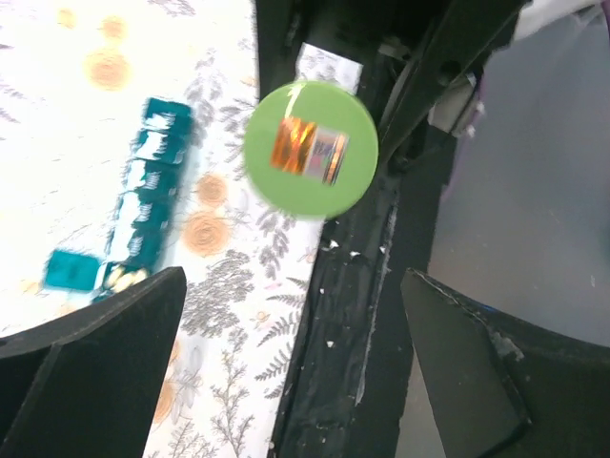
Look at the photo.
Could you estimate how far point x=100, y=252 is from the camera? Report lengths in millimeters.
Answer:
312 mm.
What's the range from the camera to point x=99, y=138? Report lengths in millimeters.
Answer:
323 mm.
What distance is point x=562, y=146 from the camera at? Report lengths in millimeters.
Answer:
508 mm.
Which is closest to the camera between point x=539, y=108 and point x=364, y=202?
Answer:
Point x=364, y=202.
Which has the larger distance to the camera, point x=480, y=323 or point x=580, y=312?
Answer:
Point x=580, y=312.
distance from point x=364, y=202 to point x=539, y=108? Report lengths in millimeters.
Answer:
312 mm.
